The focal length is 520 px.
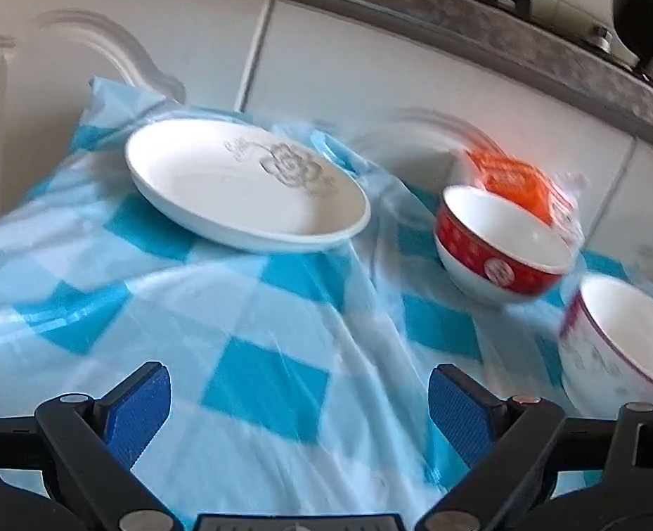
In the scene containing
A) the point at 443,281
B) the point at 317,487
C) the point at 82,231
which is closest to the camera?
the point at 317,487

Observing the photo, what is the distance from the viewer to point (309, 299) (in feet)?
0.99

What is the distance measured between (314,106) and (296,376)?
12.45 inches

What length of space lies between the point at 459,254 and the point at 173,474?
24.5 cm

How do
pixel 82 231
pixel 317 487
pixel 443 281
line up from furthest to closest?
pixel 443 281 > pixel 82 231 > pixel 317 487

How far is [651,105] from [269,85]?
38.0cm

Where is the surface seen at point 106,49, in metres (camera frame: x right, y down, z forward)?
(-0.216, -0.211, 0.450)

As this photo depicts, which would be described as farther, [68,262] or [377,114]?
[377,114]

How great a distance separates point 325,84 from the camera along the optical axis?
47.6 centimetres

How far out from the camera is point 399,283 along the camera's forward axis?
353mm

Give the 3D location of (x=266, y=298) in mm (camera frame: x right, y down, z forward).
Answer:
(-33, 18, 286)

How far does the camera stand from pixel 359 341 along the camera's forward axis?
0.28 metres

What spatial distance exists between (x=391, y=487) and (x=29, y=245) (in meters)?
0.21

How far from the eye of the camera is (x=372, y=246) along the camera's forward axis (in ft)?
1.26

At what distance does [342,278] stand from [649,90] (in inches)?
14.35

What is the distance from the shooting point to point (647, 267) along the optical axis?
1.665 ft

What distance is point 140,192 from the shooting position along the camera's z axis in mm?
299

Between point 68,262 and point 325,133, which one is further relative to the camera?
point 325,133

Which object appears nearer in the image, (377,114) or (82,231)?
(82,231)

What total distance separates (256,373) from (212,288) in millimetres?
59

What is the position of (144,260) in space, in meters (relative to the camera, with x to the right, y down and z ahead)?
(-0.100, -0.002, 0.277)

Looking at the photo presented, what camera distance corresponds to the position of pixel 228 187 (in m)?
0.37

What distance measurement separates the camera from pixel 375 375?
0.858ft
